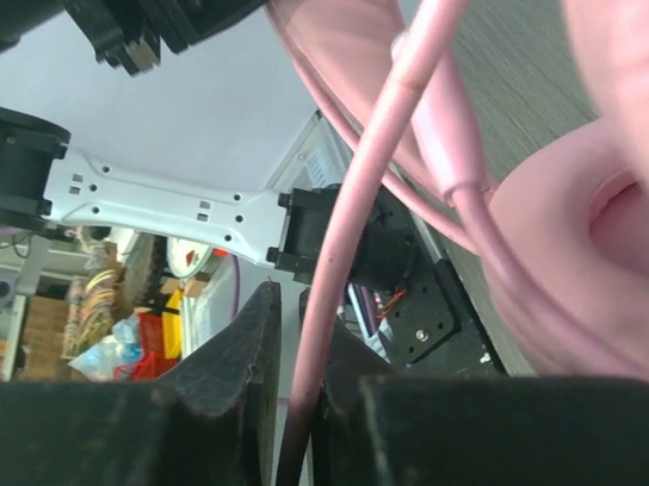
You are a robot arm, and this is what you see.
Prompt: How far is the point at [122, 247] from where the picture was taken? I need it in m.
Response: That's 1.370 meters.

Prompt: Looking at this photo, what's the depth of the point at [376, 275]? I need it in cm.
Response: Close to 49.2 centimeters.

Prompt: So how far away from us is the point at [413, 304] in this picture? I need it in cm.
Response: About 49.2 centimeters.

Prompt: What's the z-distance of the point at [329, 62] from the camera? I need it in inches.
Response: It's 6.9 inches away.

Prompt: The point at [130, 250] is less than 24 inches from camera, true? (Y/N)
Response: N.

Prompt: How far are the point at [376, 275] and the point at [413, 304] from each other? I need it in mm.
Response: ~44 millimeters

